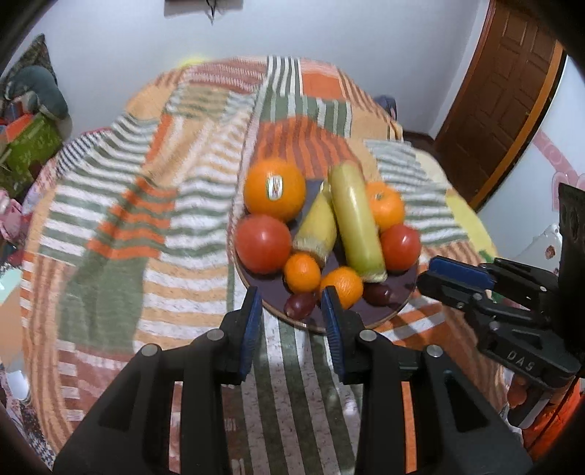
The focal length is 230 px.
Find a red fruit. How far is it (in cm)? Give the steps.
Location: (263, 241)
Edges: (260, 273), (264, 215)
Span in pixels = √((264 - 260)² + (273 - 215)²) = 58 px
Physical span ≈ 4.7 cm
Distance = focal length × physical span / span in pixels = 230 × 4.7 / 58 = 18.6 cm
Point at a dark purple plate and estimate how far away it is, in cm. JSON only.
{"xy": [275, 294], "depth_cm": 18.2}
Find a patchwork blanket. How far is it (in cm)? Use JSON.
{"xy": [128, 256], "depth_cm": 18.4}
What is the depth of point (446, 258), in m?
0.15
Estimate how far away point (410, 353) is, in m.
0.07
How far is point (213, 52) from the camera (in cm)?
85.0
